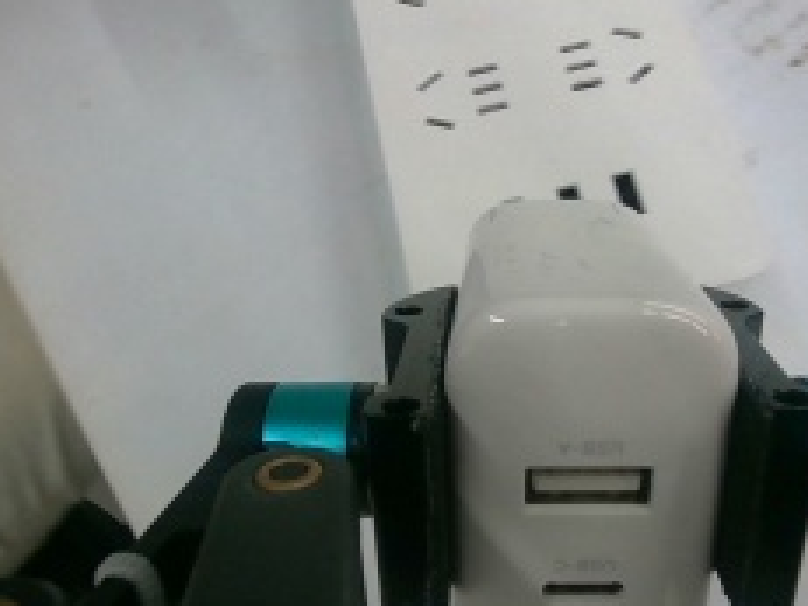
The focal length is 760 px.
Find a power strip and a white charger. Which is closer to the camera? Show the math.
Power strip: pixel (543, 89), depth ≈ 19.8 cm
White charger: pixel (592, 341), depth ≈ 8.6 cm
Compare the depths: 8.6 < 19.8
Closer to the camera: white charger
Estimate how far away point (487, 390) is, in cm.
8.8
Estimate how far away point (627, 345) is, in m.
0.086
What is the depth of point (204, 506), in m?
0.081
